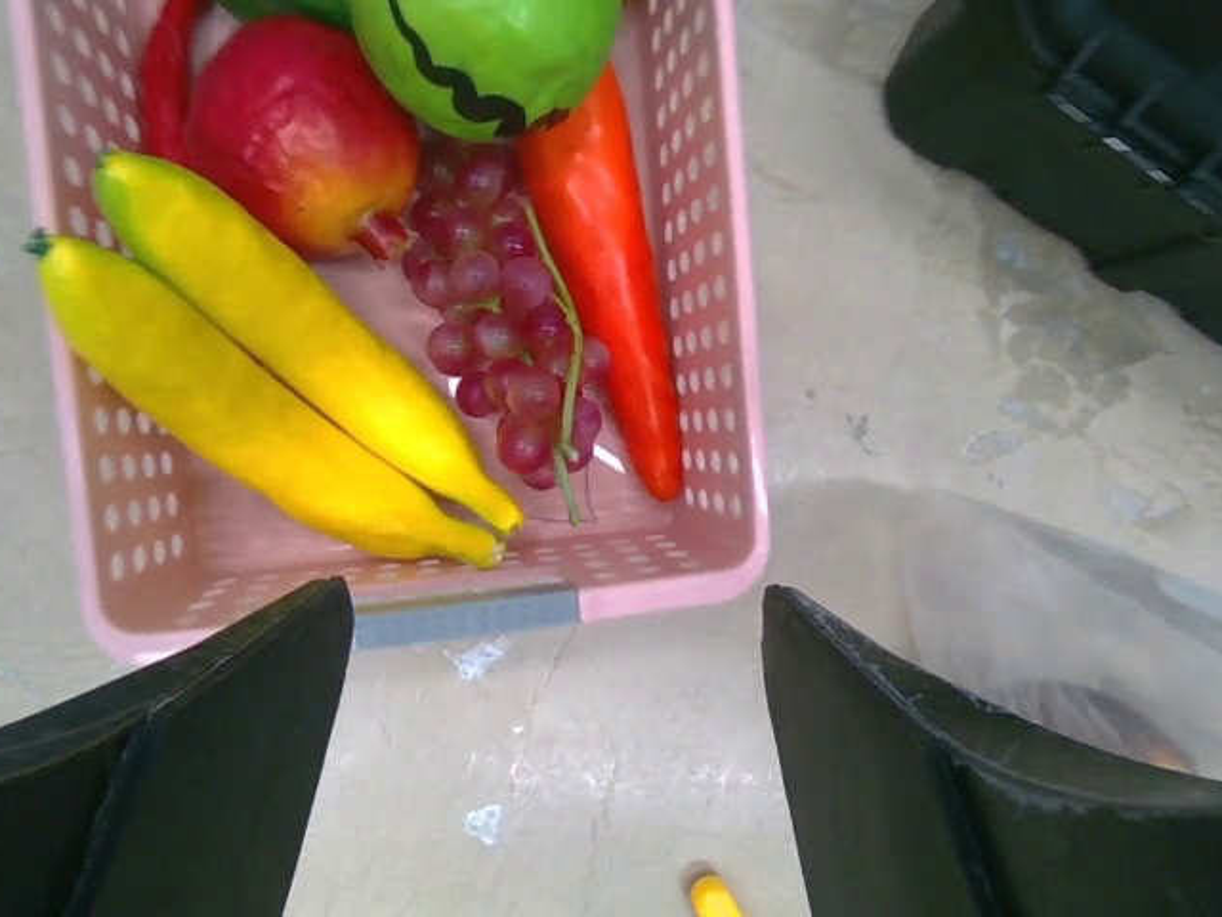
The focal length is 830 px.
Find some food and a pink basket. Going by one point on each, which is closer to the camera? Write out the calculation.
Food: pixel (136, 333), depth: about 22.5 cm
Pink basket: pixel (193, 553), depth: about 30.7 cm
Comparison: 22.5 < 30.7
Closer: food
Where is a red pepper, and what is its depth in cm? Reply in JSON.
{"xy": [575, 157], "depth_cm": 29.7}
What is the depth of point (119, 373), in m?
0.229
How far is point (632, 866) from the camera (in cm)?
35.6
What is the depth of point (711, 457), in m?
0.300
